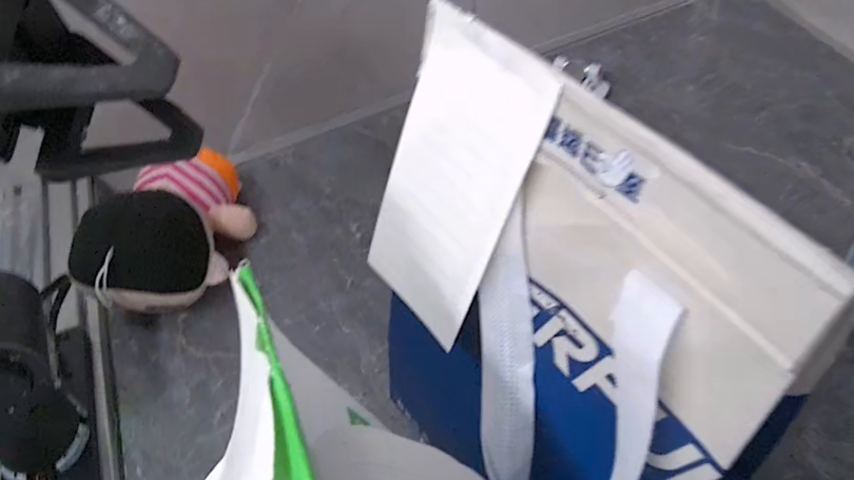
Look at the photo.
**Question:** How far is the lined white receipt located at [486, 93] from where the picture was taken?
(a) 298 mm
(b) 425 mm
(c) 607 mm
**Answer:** a

